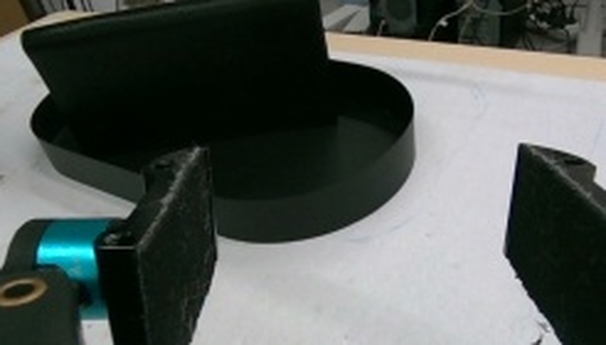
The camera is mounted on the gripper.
How far away from the viewer does the spot at pixel (577,314) sit (inches)? Use a full sentence.
Seen from the camera, the spot at pixel (577,314) lies at a depth of 3.3 inches.
camera to the spot at pixel (471,25) distance pls
I need it in inches. Use a full sentence.
The spot at pixel (471,25) appears at a camera distance of 66.1 inches.
Camera distance of the spot at pixel (447,134) (inches)? Use a full sentence.
The z-distance from the camera to the spot at pixel (447,134) is 13.4 inches.
How far off is the spot at pixel (516,314) from whoever took this picture (inches)? Use a full sentence.
Relative to the camera, the spot at pixel (516,314) sits at a depth of 8.7 inches.
distance camera the spot at pixel (20,77)
I need it in inches. Use a full sentence.
From the viewpoint of this photo, the spot at pixel (20,77) is 22.1 inches away.
Say which is nearer to the lens: the spot at pixel (365,80) or the spot at pixel (525,316). Use a full sentence.
Looking at the spot at pixel (365,80) and the spot at pixel (525,316), what sits nearer the lens is the spot at pixel (525,316).
